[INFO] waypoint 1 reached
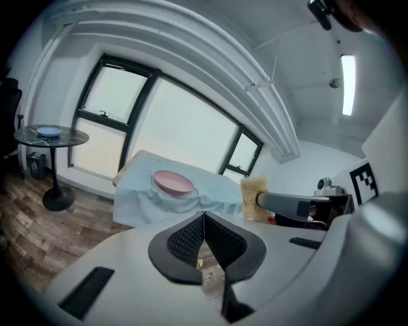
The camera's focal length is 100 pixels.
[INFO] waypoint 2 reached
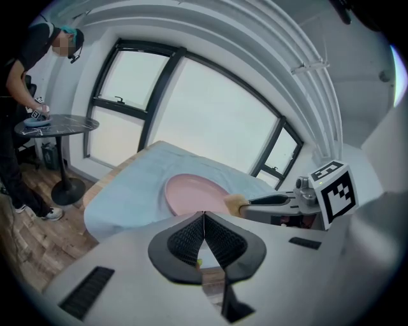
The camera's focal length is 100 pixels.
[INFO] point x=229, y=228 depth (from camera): 6.6 centimeters
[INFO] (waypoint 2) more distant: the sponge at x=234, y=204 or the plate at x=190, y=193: The plate
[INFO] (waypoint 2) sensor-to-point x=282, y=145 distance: 134.3 centimeters
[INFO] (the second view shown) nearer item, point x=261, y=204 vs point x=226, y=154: Point x=261, y=204
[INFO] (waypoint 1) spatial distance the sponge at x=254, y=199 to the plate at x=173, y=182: 52.4 centimeters
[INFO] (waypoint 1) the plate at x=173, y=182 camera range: 58.2 centimeters
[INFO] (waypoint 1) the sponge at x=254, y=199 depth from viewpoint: 13.7 centimeters
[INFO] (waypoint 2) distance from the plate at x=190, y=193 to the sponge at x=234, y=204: 18.9 centimeters
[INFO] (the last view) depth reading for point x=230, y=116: 110.8 centimeters
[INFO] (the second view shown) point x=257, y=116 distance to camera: 114.4 centimeters
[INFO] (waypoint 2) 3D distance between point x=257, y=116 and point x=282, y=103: 37.8 centimeters
